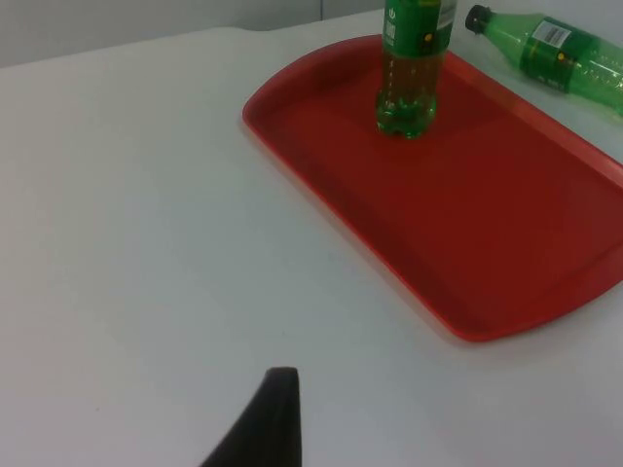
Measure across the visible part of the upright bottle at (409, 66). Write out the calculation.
True size ≈ 5.3 cm
Opposite edges: (383, 64), (440, 70)
Apparent size = √((440 - 383)² + (70 - 64)²) = 57 px
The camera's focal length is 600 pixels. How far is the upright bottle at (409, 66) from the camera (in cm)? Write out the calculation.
Depth = focal length · true size / apparent size = 600 · 5.3 / 57 = 55.8 cm
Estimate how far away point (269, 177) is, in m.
0.568
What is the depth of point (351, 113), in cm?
63.2
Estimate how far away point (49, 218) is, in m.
0.531
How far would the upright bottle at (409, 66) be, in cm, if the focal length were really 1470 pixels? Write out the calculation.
Depth = focal length · true size / apparent size = 1470 · 5.3 / 57 = 136.7 cm
